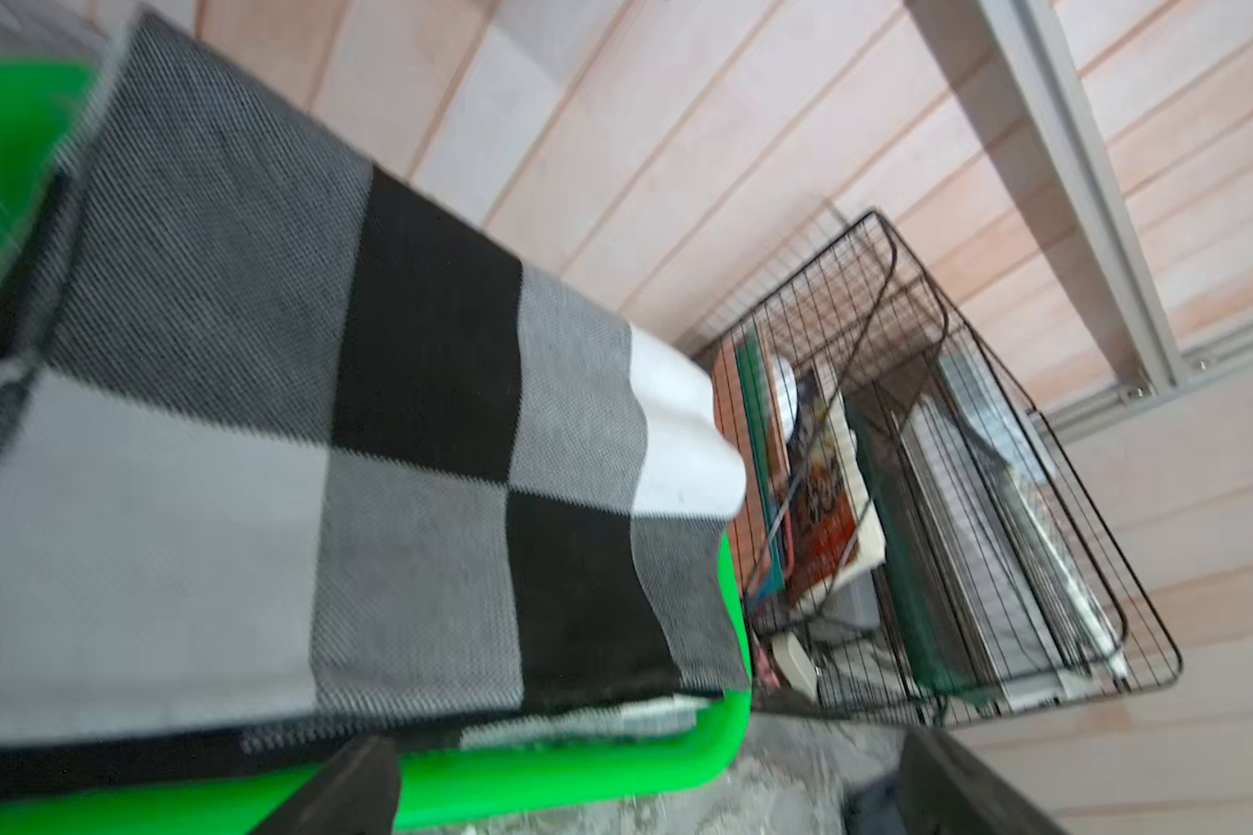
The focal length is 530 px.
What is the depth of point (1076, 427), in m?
0.70
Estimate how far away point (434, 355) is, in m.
0.24
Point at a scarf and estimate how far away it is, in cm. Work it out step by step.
Pixel: (271, 457)
Edges: (255, 80), (335, 739)
Apparent size = √((335 − 255)² + (739 − 80)²) = 664 px
Real size ≈ 22.6 cm
Depth = focal length × real size / apparent size = 530 × 22.6 / 664 = 18.0 cm
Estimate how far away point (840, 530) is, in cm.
44.7
